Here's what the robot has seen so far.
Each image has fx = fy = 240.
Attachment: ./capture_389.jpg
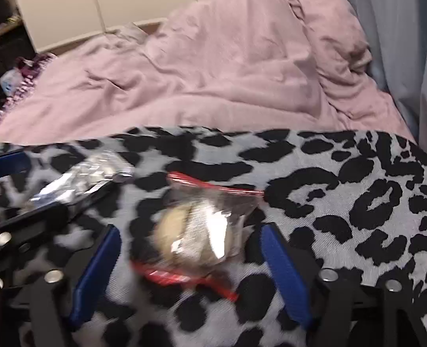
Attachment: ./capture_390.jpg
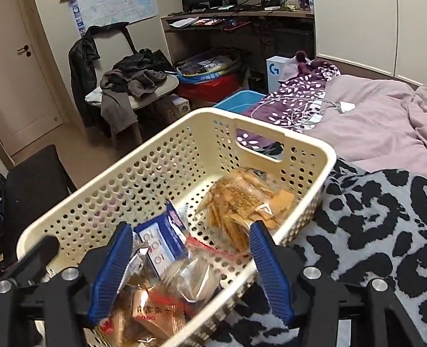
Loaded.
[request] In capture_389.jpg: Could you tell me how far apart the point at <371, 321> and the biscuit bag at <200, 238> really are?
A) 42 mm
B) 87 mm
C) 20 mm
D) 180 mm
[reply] B) 87 mm
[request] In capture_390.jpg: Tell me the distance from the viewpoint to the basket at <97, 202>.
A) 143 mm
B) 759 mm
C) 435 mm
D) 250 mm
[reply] D) 250 mm
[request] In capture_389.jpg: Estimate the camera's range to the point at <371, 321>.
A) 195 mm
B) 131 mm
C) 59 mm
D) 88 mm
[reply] C) 59 mm
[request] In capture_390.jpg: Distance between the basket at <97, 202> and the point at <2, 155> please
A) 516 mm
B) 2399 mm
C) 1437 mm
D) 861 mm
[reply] C) 1437 mm
